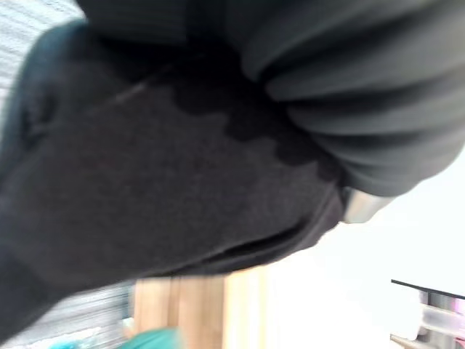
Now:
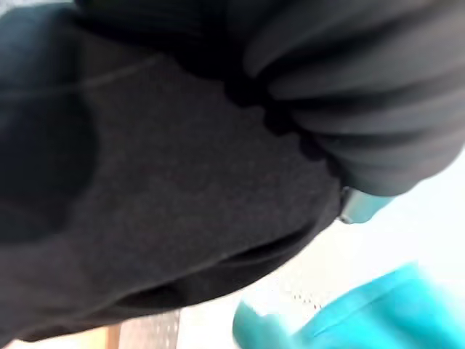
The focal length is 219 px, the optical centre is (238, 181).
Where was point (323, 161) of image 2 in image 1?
on the gripper
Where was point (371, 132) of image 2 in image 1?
on the gripper
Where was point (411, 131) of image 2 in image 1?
on the gripper
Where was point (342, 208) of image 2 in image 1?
on the gripper
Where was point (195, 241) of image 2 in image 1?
on the gripper
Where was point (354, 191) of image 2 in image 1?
on the gripper
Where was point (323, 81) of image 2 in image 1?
on the gripper
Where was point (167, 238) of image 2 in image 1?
on the gripper
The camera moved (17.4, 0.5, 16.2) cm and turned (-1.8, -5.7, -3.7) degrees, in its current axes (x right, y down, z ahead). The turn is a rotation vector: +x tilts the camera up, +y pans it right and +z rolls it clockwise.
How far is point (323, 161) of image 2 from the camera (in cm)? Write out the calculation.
In image 1: it moves with the camera, so can't triangulate
Estimated depth ≈ 7.2 cm
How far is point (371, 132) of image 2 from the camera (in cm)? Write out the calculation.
In image 1: it moves with the camera, so can't triangulate
Estimated depth ≈ 6.1 cm
